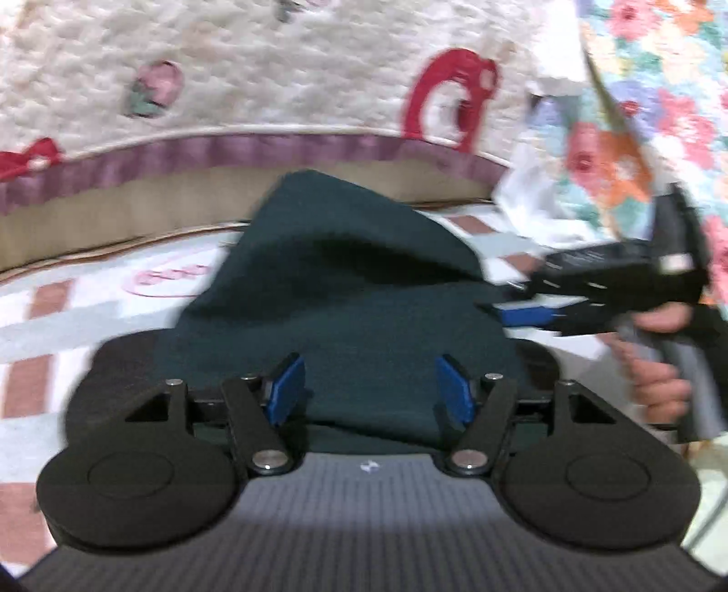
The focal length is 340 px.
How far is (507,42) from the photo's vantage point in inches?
15.78

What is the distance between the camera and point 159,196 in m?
0.362

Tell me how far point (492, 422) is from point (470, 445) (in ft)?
0.040

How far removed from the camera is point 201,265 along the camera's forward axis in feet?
1.241

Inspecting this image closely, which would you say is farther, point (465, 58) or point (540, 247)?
point (540, 247)

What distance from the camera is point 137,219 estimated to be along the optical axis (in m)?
0.364

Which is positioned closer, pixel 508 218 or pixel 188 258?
pixel 188 258

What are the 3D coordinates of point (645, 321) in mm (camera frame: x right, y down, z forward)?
(169, 21, 156)

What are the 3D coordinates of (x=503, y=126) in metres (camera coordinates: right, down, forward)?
(0.225, -0.267, 0.492)

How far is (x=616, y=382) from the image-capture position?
0.282m

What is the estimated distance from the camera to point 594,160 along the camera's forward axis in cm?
49.9

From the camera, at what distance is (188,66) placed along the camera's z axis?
28.9cm

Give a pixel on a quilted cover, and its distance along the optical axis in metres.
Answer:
[283, 81], 0.346 metres

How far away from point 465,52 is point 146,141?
44.5cm

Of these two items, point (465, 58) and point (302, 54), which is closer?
point (302, 54)

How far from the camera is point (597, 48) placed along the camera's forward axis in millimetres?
423

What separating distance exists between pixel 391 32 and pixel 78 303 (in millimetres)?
516

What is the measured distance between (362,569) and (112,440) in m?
0.060
